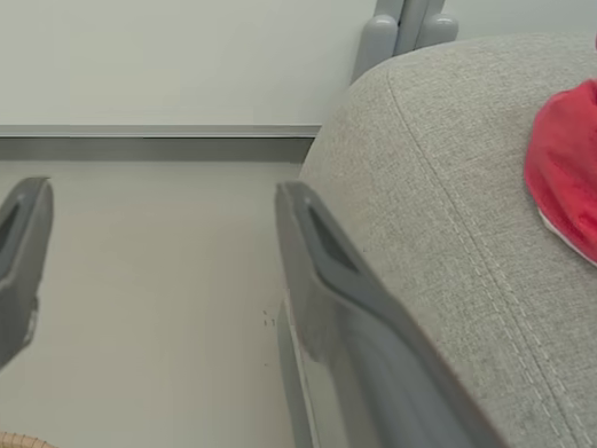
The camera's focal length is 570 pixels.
Q1. In terms of depth, which comes first from the camera: the point at (457, 292) or the point at (375, 195)?
(A) the point at (457, 292)
(B) the point at (375, 195)
A1. (A)

Q2. Tell me which of the point at (496, 62) and the point at (61, 288) sits nearer to the lens.
(A) the point at (61, 288)
(B) the point at (496, 62)
A2. (B)

Q3. How far away from the viewer does the point at (138, 337) sit?
(A) 90.1 in
(B) 44.4 in
(C) 182.7 in
(D) 21.9 in
A3. (D)

Q4. How much distance separates the camera from the point at (523, 124)?
(A) 46.4 in
(B) 12.7 in
(C) 24.3 in
A4. (B)

Q5. Please give distance of the point at (375, 195) from the point at (457, 292).
(A) 3.2 in
(B) 1.5 in
A5. (A)

Q6. Based on this photo, what's the distance between the point at (138, 337) and the point at (523, 124)?
(A) 3.5 in
(B) 15.5 in
(C) 7.4 in
A6. (B)

Q7. How distant is the point at (424, 308) from the point at (61, 288)?
(A) 16.6 in
(B) 10.2 in
(C) 3.8 in
(D) 6.2 in
A7. (A)

